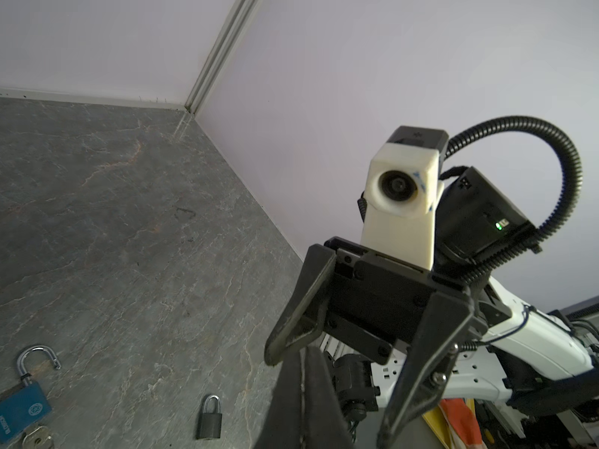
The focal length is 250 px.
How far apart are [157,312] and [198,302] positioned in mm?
71

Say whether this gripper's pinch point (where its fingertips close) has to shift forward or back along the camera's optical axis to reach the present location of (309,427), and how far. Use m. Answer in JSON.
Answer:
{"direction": "back", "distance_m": 0.032}

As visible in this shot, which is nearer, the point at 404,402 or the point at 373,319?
the point at 404,402

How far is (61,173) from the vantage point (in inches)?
16.47

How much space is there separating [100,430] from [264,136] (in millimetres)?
646

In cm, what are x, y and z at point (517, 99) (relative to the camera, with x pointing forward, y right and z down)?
(50.1, 43.4, -23.2)

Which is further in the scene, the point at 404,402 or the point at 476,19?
the point at 476,19

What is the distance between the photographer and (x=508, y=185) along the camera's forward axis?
55.0 cm

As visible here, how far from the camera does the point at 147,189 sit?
51.2cm

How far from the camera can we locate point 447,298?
144 millimetres

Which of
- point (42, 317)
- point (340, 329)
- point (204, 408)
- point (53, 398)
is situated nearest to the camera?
point (340, 329)

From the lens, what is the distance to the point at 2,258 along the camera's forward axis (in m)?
0.316

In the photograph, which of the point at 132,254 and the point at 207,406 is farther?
the point at 132,254

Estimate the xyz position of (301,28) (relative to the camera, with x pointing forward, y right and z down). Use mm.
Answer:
(608, 5, -446)

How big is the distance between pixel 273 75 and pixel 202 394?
0.678 m

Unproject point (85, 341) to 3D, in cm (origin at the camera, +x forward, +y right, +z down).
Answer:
(32.7, -27.9, 14.2)

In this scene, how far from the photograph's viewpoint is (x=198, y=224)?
1.812ft

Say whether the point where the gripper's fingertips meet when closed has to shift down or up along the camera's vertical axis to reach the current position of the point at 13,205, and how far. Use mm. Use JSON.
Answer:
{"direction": "up", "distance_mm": 75}

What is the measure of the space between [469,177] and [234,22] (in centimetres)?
71.0

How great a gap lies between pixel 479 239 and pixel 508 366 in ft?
1.037

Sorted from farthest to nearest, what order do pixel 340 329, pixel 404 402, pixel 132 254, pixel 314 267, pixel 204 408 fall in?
pixel 132 254 > pixel 204 408 > pixel 340 329 > pixel 314 267 > pixel 404 402

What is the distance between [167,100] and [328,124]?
18.54 inches

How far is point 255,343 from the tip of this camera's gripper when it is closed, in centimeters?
43.6

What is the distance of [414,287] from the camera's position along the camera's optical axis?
158 millimetres

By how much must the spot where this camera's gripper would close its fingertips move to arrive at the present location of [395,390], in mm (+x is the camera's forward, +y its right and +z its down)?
(19, 44, 19)

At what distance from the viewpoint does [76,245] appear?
1.237 ft

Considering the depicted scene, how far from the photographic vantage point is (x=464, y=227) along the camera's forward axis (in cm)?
20.2
